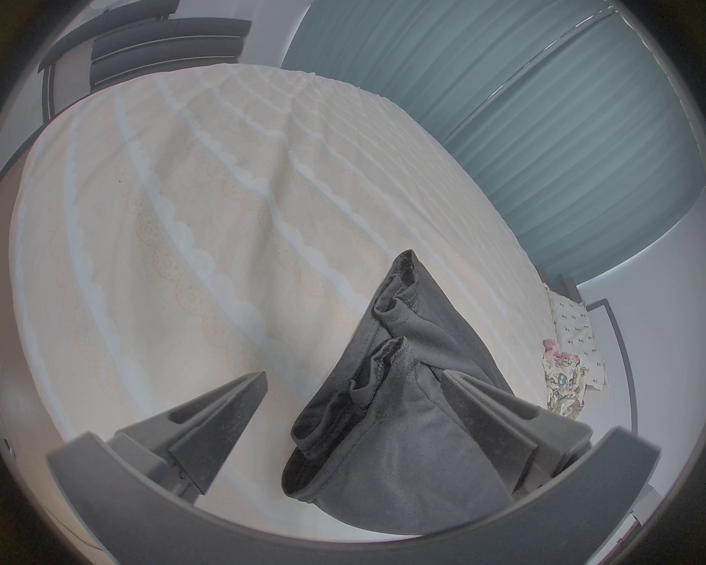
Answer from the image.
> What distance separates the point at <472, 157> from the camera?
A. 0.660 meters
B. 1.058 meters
B. 1.058 meters
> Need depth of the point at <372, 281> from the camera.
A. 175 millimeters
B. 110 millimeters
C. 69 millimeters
A. 175 millimeters
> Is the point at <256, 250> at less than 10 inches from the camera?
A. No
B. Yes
B. Yes
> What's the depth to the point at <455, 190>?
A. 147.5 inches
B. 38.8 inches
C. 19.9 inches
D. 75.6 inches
C. 19.9 inches
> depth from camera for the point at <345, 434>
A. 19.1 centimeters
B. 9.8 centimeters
B. 9.8 centimeters
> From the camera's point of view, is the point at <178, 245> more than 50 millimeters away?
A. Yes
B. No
A. Yes
